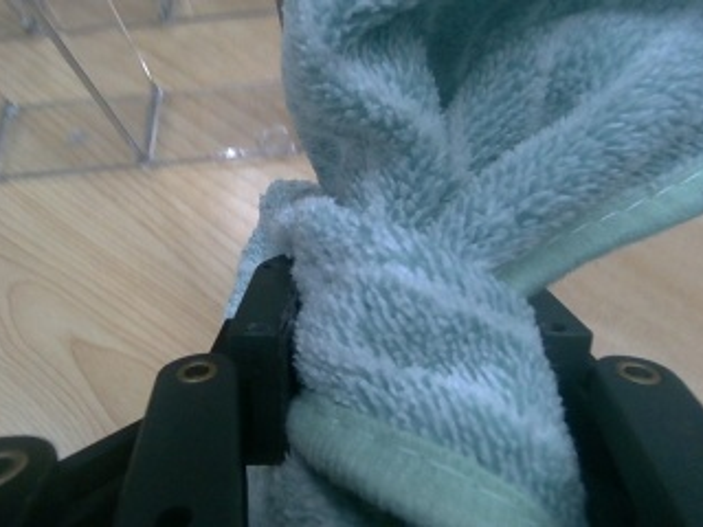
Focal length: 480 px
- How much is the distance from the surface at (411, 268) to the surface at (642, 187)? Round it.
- roughly 4 cm
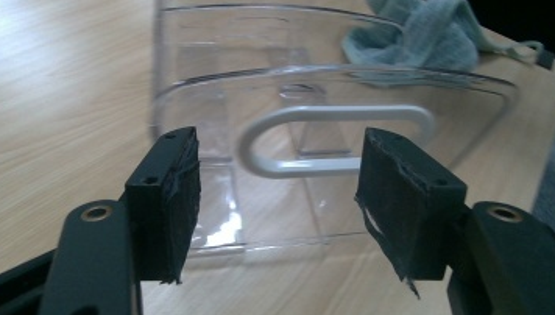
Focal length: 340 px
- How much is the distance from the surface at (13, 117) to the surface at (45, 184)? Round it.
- roughly 8 cm
